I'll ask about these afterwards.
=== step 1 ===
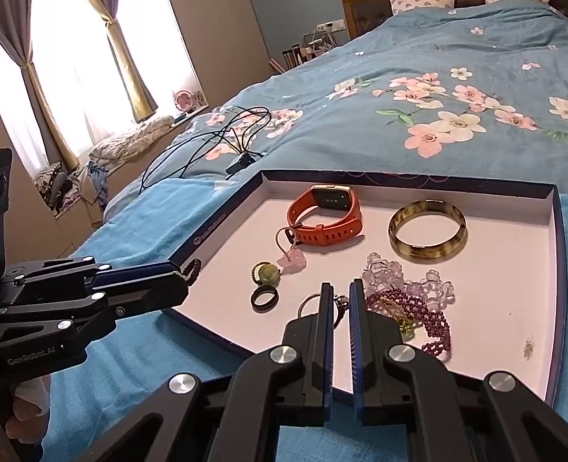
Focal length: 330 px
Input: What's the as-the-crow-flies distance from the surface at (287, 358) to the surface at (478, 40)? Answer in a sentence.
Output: Going straight from the surface at (287, 358) to the surface at (478, 40) covers 57.3 inches.
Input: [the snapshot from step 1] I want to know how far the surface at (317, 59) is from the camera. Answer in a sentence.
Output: The photo places the surface at (317, 59) at a depth of 57.6 inches.
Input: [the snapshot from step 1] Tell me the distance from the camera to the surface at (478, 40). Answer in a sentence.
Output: Relative to the camera, the surface at (478, 40) sits at a depth of 38.9 inches.
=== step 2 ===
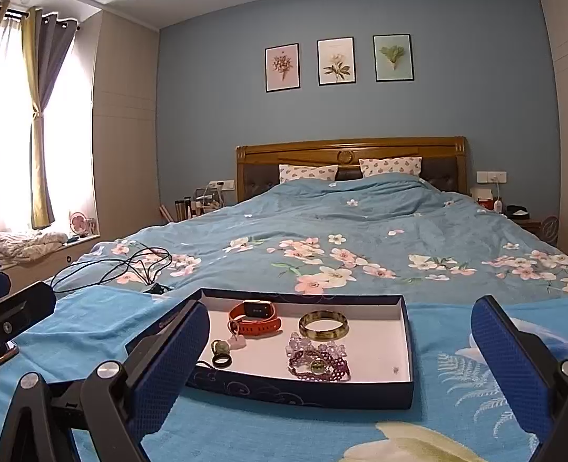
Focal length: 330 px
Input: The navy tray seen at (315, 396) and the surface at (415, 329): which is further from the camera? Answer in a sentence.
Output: Of the navy tray seen at (315, 396) and the surface at (415, 329), the more remote from the camera is the surface at (415, 329).
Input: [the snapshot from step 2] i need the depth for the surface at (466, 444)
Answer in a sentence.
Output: The depth of the surface at (466, 444) is 6.9 inches.
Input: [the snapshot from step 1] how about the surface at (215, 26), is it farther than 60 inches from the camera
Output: yes
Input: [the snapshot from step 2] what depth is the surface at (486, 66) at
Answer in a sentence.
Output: The range from the camera to the surface at (486, 66) is 74.2 inches.
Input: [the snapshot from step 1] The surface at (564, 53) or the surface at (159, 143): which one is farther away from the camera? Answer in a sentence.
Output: Of the two, the surface at (564, 53) and the surface at (159, 143), the farther is the surface at (159, 143).
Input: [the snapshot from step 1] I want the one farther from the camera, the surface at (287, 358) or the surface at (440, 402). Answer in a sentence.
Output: Between the surface at (440, 402) and the surface at (287, 358), the one that lies farther from the camera is the surface at (287, 358).
